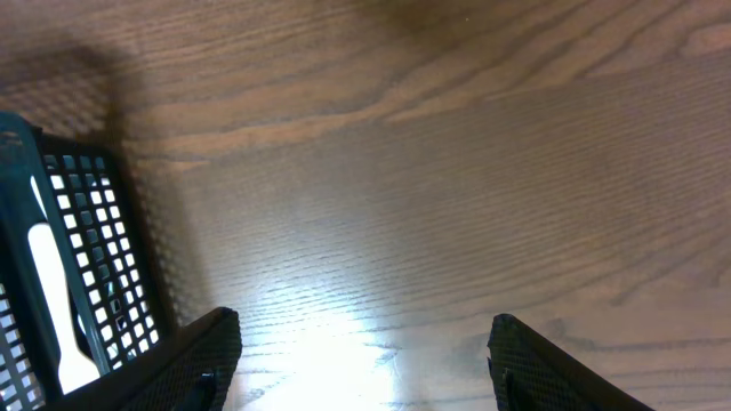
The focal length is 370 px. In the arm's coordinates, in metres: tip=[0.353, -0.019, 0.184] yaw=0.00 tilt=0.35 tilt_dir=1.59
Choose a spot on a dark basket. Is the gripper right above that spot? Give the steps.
Dark basket: pixel (89, 216)
Going straight down, the gripper lands at: (364, 229)
Offset right in the image ≈ -0.178 m
Offset up in the image ≈ 0.014 m
Image right, in the arm's axes = (cos(yaw), sin(yaw)) = (cos(0.00), sin(0.00)) = (1.000, 0.000)
Image up, in the arm's axes = (-sin(yaw), cos(yaw)) = (0.000, 1.000)
Move = offset right × image right + offset up × image up = -0.178 × (1.000, 0.000) + 0.014 × (0.000, 1.000) = (-0.178, 0.014) m
Goal = tip + move = (0.353, -0.019) + (-0.178, 0.014) = (0.175, -0.005) m
Distance to move = √((-0.178)² + 0.014²) = 0.179 m
Lined up (within 0.02 m)? 0.179 ≥ 0.02, so no
